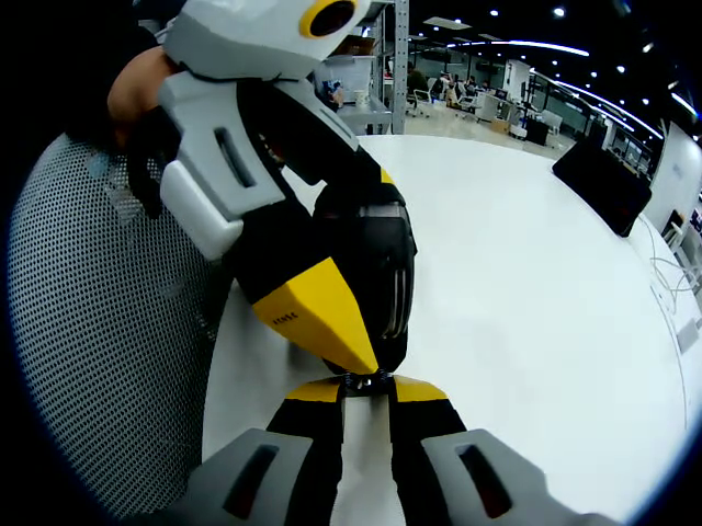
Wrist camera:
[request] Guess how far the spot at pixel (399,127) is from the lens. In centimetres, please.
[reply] 80.6 centimeters
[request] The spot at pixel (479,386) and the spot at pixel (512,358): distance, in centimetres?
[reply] 3.4 centimeters
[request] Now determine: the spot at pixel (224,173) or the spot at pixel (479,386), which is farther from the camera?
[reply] the spot at pixel (479,386)
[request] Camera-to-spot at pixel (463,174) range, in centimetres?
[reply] 29.7 centimeters
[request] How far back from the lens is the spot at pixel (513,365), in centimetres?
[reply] 12.2 centimeters
